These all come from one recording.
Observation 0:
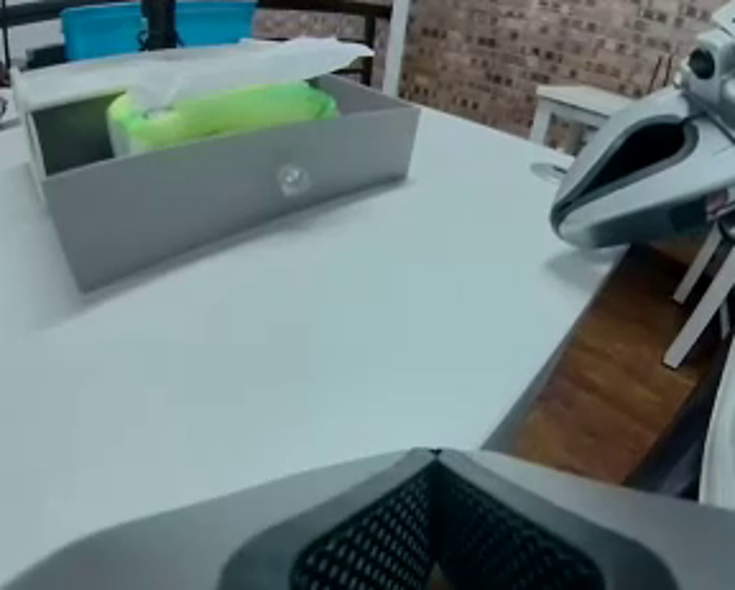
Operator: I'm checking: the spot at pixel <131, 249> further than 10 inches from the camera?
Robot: no
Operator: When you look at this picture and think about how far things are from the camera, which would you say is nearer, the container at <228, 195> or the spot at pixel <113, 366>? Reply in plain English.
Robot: The closer one is the spot at pixel <113, 366>.
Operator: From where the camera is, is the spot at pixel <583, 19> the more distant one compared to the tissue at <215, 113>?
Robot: yes
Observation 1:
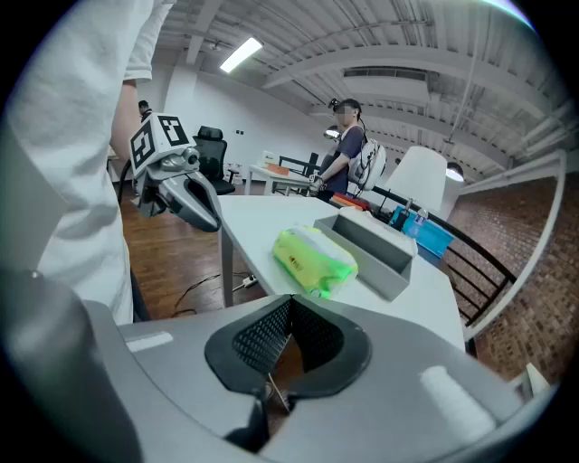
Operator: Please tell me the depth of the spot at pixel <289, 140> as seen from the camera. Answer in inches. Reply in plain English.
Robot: Around 165.4 inches.
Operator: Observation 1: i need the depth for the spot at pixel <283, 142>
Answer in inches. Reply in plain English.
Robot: 162.0 inches.
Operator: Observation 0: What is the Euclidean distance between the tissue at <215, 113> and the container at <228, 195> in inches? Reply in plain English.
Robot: It comes to 1.7 inches.
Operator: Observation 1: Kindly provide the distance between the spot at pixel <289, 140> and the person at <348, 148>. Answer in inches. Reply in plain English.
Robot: It's about 163.7 inches.
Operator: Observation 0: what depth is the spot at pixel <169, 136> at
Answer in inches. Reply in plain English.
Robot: That's 6.9 inches.
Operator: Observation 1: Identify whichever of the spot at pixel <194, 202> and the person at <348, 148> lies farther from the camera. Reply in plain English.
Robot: The person at <348, 148>, I'd say.
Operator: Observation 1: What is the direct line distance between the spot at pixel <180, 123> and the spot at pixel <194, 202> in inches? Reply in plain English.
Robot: roughly 5.5 inches
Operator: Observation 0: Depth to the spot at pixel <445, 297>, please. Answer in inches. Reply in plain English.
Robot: Maybe 7.2 inches.
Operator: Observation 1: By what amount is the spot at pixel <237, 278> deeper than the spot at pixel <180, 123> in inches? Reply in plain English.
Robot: 35.6 inches more distance.
